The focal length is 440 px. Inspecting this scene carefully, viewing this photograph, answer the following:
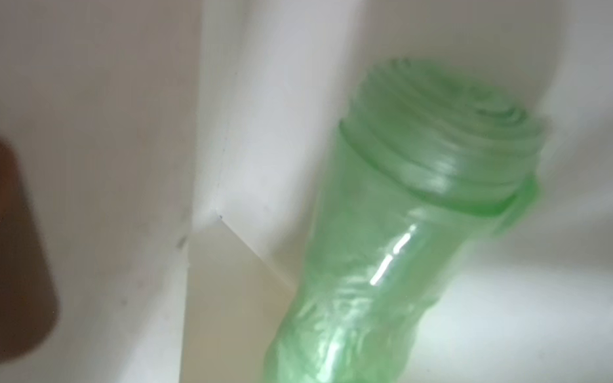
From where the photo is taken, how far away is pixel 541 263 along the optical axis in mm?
118

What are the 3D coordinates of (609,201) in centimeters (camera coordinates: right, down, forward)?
(6.2, 0.2, 10.2)

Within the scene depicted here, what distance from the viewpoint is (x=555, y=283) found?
0.386ft

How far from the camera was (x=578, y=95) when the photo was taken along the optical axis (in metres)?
0.096

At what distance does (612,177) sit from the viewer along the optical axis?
0.099 metres

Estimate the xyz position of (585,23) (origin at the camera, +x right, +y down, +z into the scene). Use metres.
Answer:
(0.049, -0.028, 0.089)

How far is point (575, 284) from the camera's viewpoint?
115 millimetres

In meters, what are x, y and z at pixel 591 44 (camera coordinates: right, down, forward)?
(0.051, -0.024, 0.090)

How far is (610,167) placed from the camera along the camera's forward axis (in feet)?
0.324

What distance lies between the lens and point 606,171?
100 mm

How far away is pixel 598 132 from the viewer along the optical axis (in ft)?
0.318

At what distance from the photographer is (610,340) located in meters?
0.116
